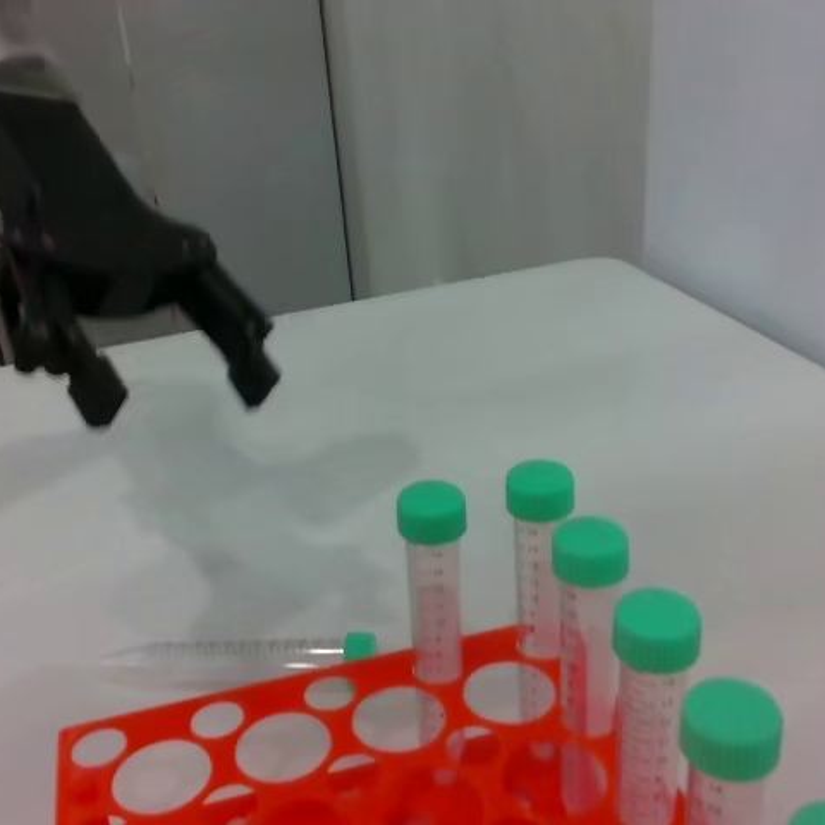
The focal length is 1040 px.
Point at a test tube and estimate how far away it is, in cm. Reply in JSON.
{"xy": [731, 722], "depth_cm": 23.0}
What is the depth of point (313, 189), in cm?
218.8
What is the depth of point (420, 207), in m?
1.787
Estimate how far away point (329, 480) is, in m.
0.569
